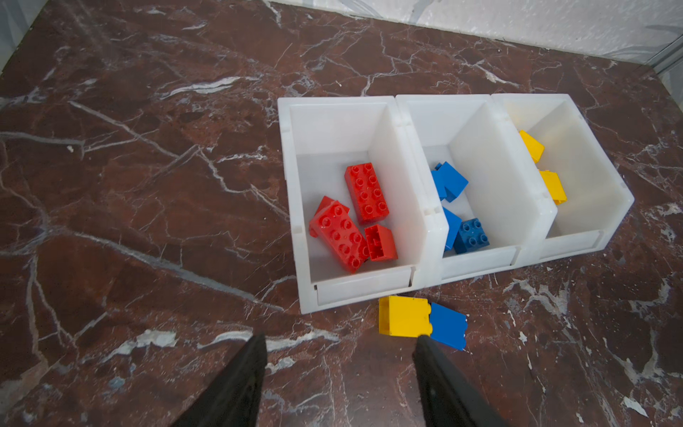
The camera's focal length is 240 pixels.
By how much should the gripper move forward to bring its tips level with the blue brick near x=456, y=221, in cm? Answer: 16.8 centimeters.
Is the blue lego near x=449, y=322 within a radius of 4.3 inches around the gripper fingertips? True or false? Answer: False.
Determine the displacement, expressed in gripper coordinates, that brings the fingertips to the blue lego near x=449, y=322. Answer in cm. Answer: Right 11.1 centimeters, down 11.3 centimeters and forward 10.6 centimeters.
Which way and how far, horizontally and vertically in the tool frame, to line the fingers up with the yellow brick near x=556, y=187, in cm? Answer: Right 27.9 centimeters and down 2.4 centimeters.
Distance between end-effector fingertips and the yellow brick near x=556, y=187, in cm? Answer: 35.7 centimeters.
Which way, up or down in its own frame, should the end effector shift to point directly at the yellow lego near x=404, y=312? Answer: Down.
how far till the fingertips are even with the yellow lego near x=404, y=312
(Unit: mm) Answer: 98 millimeters.
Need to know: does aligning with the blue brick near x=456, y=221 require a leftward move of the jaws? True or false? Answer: False.
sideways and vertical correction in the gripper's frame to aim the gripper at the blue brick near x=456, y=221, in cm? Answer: Right 13.0 centimeters and down 3.9 centimeters.
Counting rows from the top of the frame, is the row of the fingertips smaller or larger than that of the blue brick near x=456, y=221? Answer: Larger.
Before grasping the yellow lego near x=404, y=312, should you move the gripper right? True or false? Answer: True.
